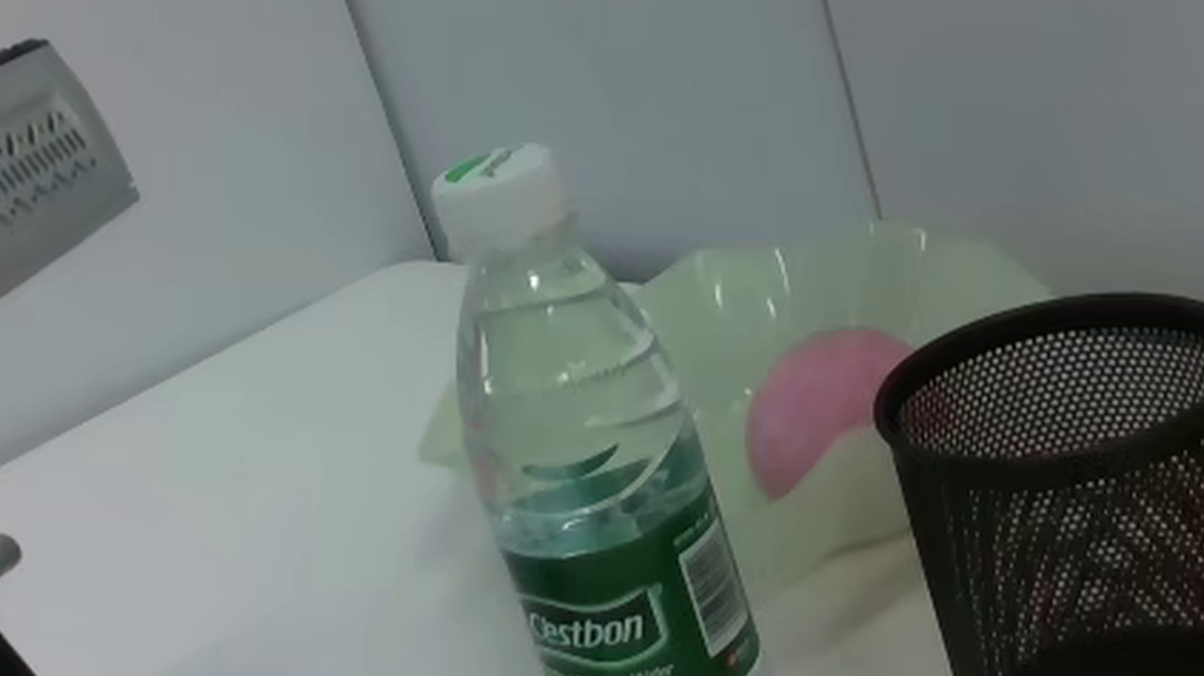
Turn the image a quarter turn anticlockwise: which of the white cap located at [497, 201] or the bottle located at [580, 432] is then nearer the left-hand edge?

The white cap.

If the robot must push one through a tight opening, which is the riskier choice, the pen holder located at [1068, 466] or the white cap located at [497, 201]?

The pen holder.

Held up at the same distance, which would hide a larger area of the wall behind it, the white cap located at [497, 201] or the pen holder located at [1068, 466]?

The pen holder.

